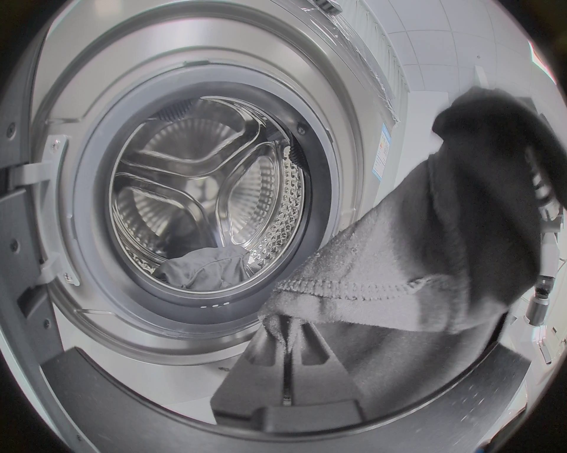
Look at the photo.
- Looking at this photo, what's the depth of the point at x=267, y=96?
- about 122 mm
- Which is nearer to us in this shot, the point at x=179, y=235 or the point at x=201, y=124?
- the point at x=201, y=124
- Say whether the point at x=157, y=161 sits closer to the lens than the point at x=173, y=251 does.
- yep
- How far back from the lens is the point at x=141, y=234?
- about 318 mm
- Is the point at x=306, y=234 nearer than 110 mm to the camera or not?
- nope
